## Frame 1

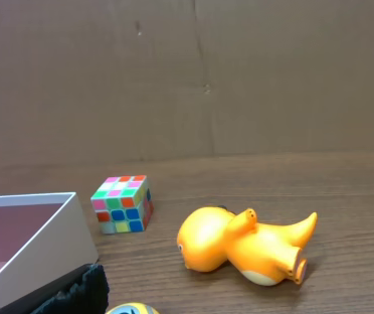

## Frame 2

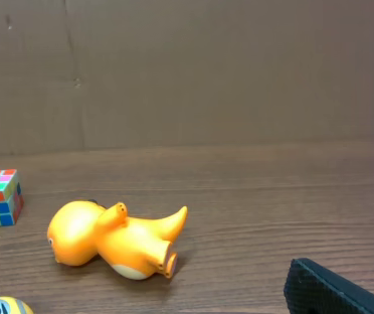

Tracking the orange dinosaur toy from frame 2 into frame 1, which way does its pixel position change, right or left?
Right.
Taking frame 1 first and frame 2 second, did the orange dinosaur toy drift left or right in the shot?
Left.
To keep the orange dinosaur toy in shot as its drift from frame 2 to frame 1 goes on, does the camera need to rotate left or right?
Right.
